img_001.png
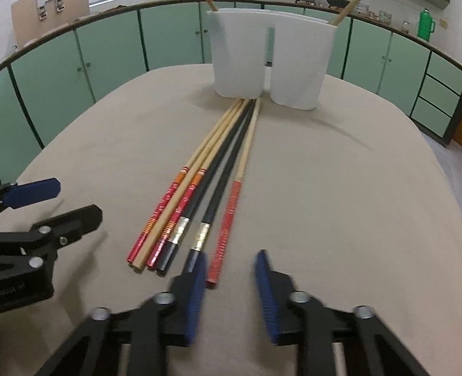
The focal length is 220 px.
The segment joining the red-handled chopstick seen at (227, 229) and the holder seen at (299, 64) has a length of 20 centimeters.
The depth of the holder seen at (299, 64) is 21 centimeters.
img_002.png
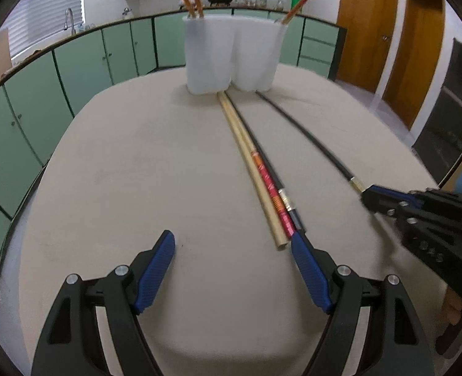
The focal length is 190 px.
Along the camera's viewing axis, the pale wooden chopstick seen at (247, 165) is 16 centimeters out.
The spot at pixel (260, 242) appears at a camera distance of 12 centimeters.
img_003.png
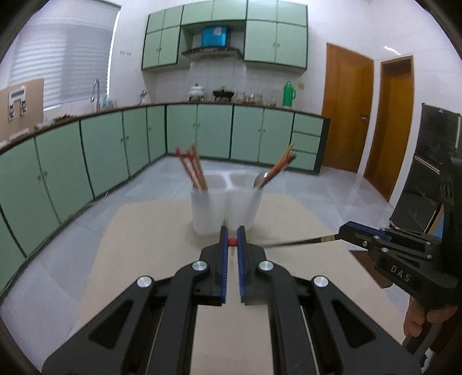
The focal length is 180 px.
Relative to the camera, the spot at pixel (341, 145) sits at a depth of 234 centimeters.
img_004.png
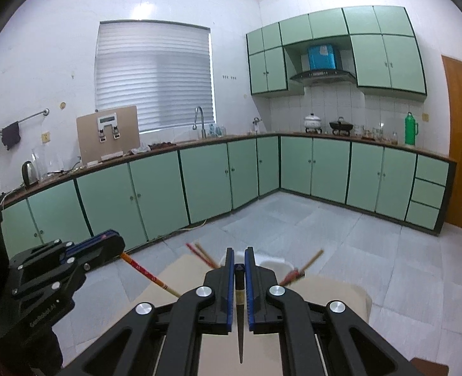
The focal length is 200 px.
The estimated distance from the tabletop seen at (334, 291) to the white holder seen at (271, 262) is 20 centimeters.
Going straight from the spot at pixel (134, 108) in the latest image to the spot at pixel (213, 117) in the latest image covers 110 centimeters.
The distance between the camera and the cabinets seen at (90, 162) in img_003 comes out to 109 centimeters.
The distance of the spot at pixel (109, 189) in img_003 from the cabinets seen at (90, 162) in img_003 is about 43 centimeters.
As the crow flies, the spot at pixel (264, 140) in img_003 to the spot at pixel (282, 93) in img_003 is 85 centimeters.
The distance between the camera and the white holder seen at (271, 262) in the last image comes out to 37 centimeters.
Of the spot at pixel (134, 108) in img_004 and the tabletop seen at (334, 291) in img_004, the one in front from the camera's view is the tabletop seen at (334, 291) in img_004.
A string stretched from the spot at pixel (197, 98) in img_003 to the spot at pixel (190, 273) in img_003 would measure 250 centimeters.
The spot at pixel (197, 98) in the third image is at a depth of 217 centimeters.
